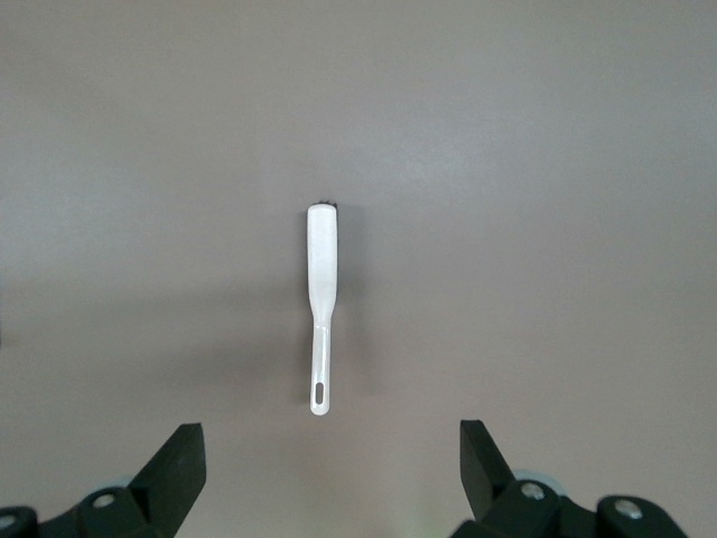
what depth is point (164, 479) at
Depth: 119 mm.

how far away is point (599, 118) from the camera in this shot
Its depth is about 584 mm.

How far off is point (379, 289) from point (115, 425)?
Just about 450 mm.

Can you tell how far point (115, 425) is from the camera?
652 mm, roughly.

What's the camera depth reading for point (89, 218)?
Its depth is about 608 mm.

Along the viewing direction, how far away is point (373, 79)?
Somewhere near 578 mm.

